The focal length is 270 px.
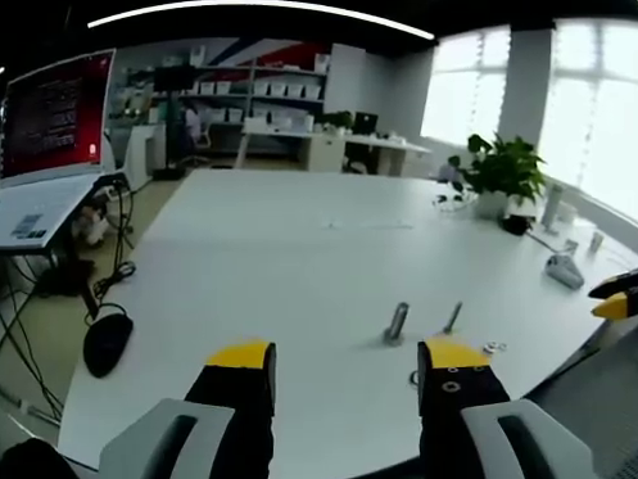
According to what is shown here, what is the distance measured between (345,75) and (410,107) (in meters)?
1.57

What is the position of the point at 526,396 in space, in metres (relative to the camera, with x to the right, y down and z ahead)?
(0.292, 0.236, 0.258)

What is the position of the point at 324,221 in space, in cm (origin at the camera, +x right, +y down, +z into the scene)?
(1.4, -5.0, 75.7)

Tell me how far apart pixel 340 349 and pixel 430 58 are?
16.501 ft

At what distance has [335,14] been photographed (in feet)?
12.65

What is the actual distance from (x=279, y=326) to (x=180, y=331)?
0.497 feet

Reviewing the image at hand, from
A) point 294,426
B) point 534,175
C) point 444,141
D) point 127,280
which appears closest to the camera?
point 294,426

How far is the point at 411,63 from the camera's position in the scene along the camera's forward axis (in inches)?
168.36

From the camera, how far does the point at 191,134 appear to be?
3.94m

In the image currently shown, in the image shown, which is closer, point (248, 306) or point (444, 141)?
point (248, 306)

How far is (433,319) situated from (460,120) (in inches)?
147.97

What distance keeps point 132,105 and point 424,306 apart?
5.18 m

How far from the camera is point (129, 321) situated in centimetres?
32.8

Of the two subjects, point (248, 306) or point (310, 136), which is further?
point (310, 136)

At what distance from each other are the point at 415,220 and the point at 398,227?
112 millimetres

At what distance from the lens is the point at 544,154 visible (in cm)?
190.3

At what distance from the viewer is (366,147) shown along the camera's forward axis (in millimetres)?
3883

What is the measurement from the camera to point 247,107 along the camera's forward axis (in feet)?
15.87

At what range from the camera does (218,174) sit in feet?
3.63

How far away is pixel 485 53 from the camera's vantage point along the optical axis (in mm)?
2474

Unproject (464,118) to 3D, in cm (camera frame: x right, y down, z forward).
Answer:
(199.8, -166.7, 312.5)

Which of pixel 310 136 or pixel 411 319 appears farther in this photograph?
pixel 310 136

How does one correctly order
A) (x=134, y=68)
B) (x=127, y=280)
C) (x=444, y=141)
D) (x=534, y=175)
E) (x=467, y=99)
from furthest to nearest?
(x=134, y=68) → (x=444, y=141) → (x=467, y=99) → (x=534, y=175) → (x=127, y=280)
